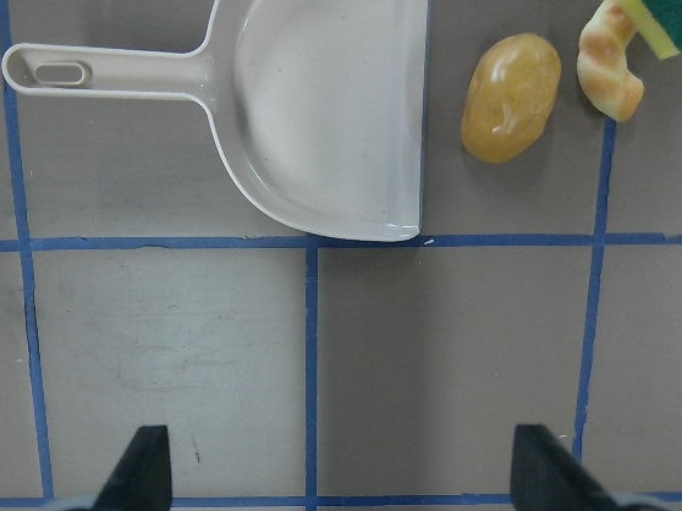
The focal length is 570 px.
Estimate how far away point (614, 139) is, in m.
0.46
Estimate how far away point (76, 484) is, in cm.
51.7
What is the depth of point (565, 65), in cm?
45.3
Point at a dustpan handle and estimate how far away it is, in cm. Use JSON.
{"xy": [39, 70], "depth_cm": 38.2}
